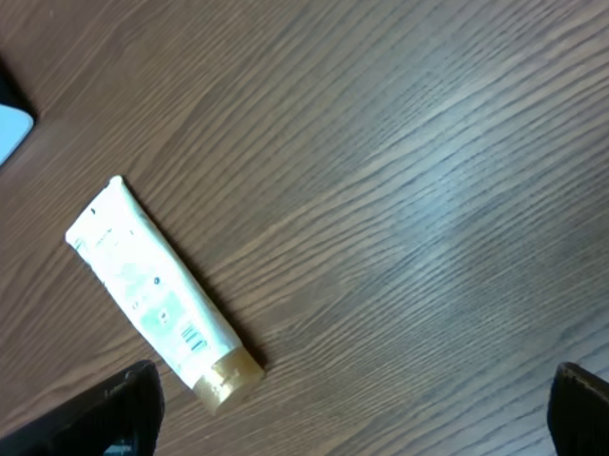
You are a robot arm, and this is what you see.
**Question:** Are my finger tips less than 59 centimetres off from the tube @ (113, 236)? Reply YES or NO.
**Answer:** YES

